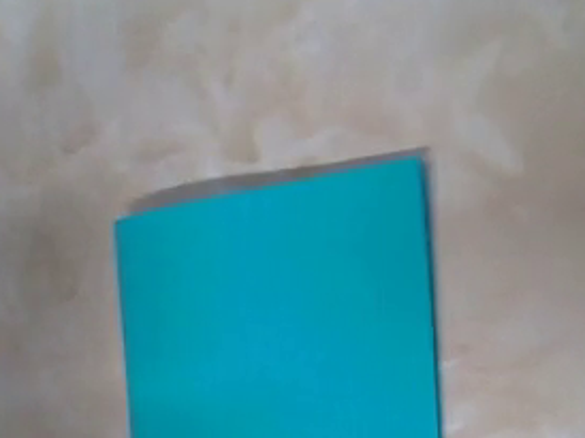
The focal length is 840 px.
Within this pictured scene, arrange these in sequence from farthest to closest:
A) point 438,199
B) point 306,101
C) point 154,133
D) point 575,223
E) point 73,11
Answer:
point 73,11, point 154,133, point 306,101, point 438,199, point 575,223

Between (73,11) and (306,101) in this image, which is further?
(73,11)

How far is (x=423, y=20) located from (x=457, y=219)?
41 mm

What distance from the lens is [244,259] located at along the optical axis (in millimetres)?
204

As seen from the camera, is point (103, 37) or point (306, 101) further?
point (103, 37)

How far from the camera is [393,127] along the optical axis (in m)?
0.18

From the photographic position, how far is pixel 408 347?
0.17m

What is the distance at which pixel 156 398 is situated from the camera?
225 mm

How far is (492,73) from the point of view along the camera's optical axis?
162 mm

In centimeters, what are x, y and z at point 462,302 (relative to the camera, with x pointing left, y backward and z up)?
(-3.3, -16.3, -1.6)

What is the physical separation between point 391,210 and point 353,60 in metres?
0.04

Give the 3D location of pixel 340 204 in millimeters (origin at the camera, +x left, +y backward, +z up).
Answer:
(-10, -184, 3)

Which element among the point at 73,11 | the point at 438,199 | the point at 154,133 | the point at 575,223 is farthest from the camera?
the point at 73,11

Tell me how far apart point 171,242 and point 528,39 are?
107mm

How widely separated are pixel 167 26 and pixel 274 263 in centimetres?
7.5

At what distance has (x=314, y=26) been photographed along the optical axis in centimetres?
19.4

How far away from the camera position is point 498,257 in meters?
0.16

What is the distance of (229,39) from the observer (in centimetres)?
21.4

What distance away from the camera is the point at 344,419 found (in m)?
0.18

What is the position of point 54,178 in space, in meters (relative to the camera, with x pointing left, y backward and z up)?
(0.074, -0.268, 0.012)

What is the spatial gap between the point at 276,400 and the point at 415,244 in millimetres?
52

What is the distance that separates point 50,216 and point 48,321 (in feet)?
0.11

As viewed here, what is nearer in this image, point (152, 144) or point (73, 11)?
point (152, 144)
